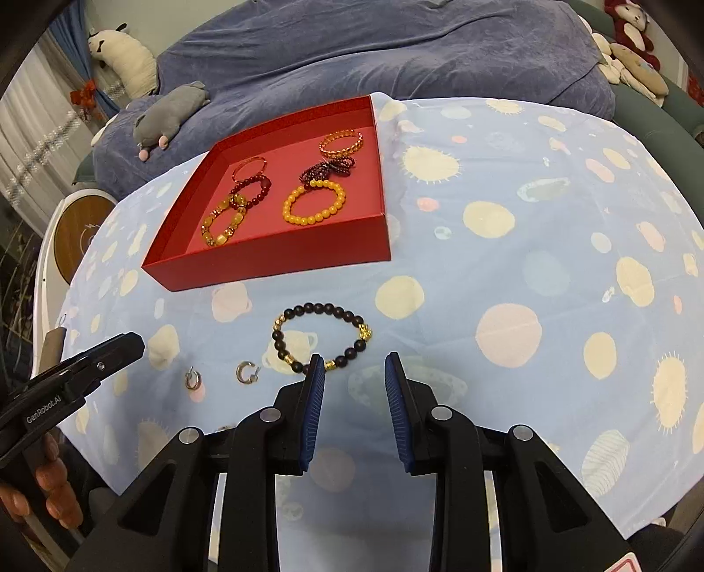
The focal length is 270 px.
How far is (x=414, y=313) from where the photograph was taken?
184 mm

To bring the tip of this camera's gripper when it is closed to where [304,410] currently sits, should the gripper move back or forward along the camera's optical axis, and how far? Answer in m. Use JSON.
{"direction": "back", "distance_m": 0.047}

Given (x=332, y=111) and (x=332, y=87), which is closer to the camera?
(x=332, y=111)

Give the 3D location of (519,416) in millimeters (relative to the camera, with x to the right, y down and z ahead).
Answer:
(102, 73, 133)

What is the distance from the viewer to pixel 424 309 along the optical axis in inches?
7.23

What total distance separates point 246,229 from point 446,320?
22.0 centimetres

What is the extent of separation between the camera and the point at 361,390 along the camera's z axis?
166 millimetres

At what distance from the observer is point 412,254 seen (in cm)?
20.8

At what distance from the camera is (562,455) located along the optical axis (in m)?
0.109

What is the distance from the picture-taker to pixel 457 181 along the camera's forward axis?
238mm

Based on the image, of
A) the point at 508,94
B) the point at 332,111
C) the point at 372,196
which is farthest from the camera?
the point at 508,94

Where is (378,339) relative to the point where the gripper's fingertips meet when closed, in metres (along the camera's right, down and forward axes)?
(0.016, -0.007, 0.052)

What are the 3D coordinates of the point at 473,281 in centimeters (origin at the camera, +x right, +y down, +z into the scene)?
(8.7, -1.0, 18.4)

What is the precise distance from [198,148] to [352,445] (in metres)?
1.076

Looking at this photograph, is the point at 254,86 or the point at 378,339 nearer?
the point at 378,339

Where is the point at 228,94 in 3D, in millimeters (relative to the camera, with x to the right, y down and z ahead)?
(-588, -944, 919)

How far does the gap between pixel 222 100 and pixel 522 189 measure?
1262 mm

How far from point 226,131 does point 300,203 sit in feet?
2.570

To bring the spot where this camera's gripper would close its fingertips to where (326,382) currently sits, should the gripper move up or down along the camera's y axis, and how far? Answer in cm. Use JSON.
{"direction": "down", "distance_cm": 2.1}

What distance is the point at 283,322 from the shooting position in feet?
0.671

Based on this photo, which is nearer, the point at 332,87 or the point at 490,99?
the point at 490,99

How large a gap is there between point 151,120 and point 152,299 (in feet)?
3.411

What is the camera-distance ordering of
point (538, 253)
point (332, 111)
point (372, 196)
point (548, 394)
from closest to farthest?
point (548, 394) < point (538, 253) < point (372, 196) < point (332, 111)

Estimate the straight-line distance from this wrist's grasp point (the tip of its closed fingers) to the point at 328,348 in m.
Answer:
0.059

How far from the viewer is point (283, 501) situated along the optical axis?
13.7 cm

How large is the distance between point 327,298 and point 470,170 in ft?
0.645

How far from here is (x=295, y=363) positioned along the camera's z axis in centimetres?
18.3
